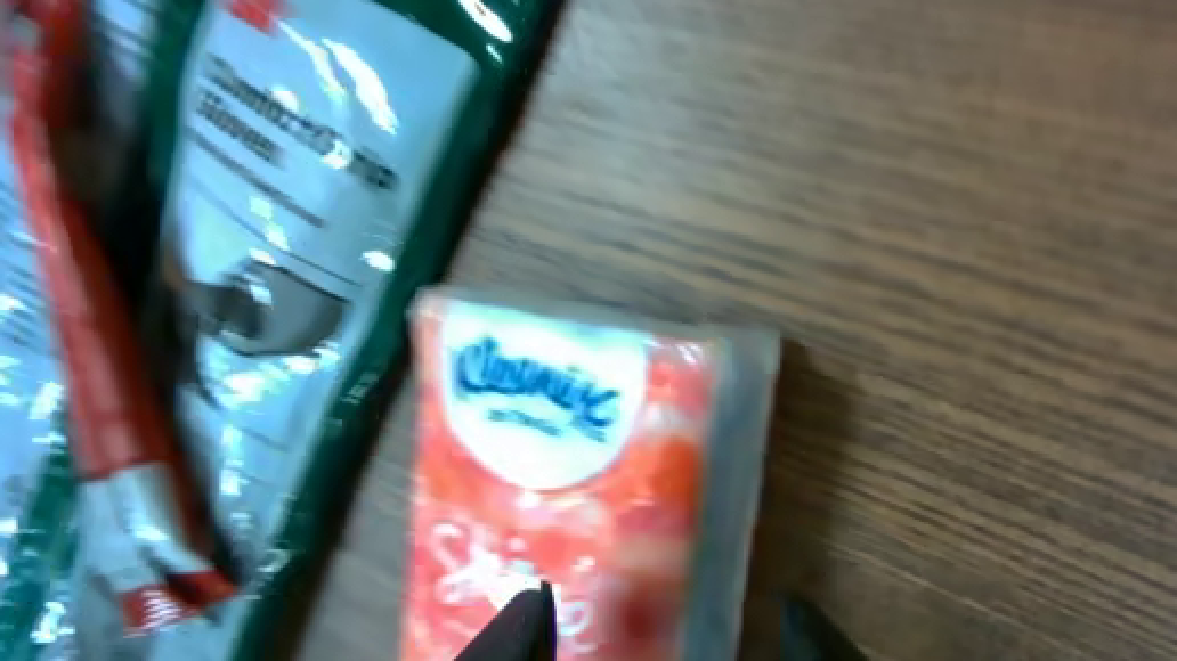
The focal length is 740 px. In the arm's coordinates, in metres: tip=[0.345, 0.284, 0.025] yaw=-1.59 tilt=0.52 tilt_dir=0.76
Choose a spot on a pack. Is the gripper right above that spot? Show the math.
Pack: pixel (569, 470)
Going straight down, the gripper lands at: (692, 593)
Error right in the image ≈ -0.017 m
Error up in the image ≈ 0.017 m
Image right, in the arm's axes = (cos(yaw), sin(yaw)) = (cos(-1.59), sin(-1.59)) = (-0.019, -1.000)
Image up, in the arm's axes = (-sin(yaw), cos(yaw)) = (1.000, -0.019)
Move = error right × image right + error up × image up = -0.017 × (-0.019, -1.000) + 0.017 × (1.000, -0.019) = (0.017, 0.017) m
Target = tip + move = (0.345, 0.284) + (0.017, 0.017) = (0.362, 0.301) m
Distance to move = √(0.017² + 0.017²) = 0.024 m
Lined up (within 0.02 m)? 0.024 ≥ 0.02, so no
